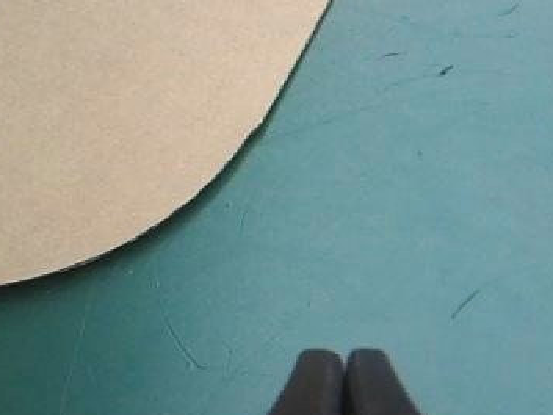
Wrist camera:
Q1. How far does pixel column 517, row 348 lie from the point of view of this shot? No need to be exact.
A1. 216mm from the camera.

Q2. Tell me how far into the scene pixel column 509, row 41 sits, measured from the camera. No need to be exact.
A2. About 254mm from the camera.

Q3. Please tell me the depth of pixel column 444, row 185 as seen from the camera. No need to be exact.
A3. Roughly 237mm.

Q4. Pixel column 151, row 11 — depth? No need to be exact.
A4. 254mm.

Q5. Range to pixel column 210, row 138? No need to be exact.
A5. Depth: 238mm.

